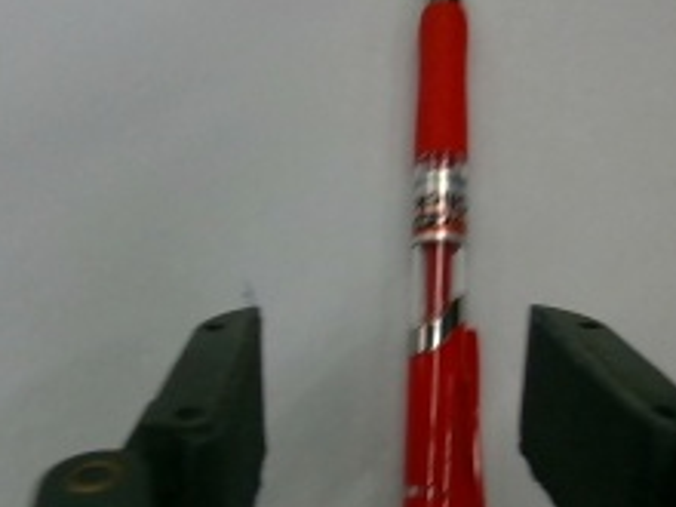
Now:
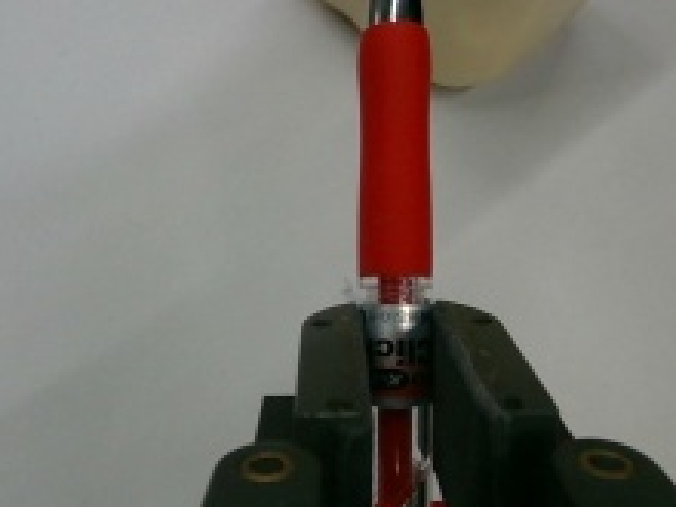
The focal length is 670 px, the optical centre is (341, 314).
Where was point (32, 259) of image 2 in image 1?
out of view
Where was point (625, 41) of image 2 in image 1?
out of view
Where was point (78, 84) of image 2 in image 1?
out of view
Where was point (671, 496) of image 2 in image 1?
on the gripper
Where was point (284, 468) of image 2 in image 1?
on the gripper
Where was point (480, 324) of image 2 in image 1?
on the gripper
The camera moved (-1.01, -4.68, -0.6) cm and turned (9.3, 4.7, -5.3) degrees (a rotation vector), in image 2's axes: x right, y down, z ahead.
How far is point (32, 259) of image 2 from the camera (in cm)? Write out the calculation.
Same point in image 1: out of view, so can't triangulate
Depth ≈ 17.2 cm
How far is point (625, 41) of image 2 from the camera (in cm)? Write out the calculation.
Same point in image 1: out of view, so can't triangulate
Depth ≈ 23.3 cm
